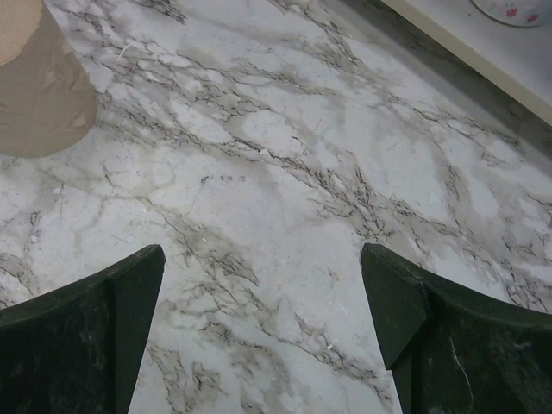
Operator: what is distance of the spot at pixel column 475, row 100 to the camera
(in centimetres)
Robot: The depth is 39.5 cm.
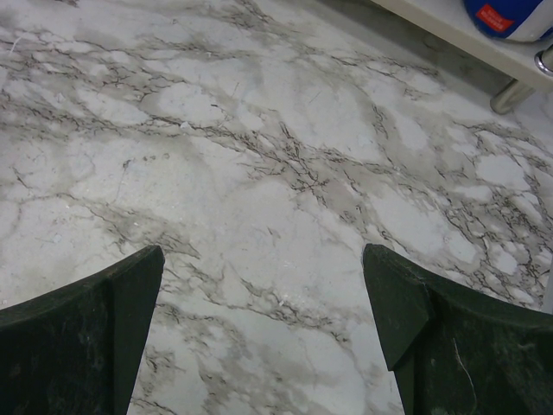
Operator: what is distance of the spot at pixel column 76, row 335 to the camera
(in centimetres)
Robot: The depth is 8.3 cm.
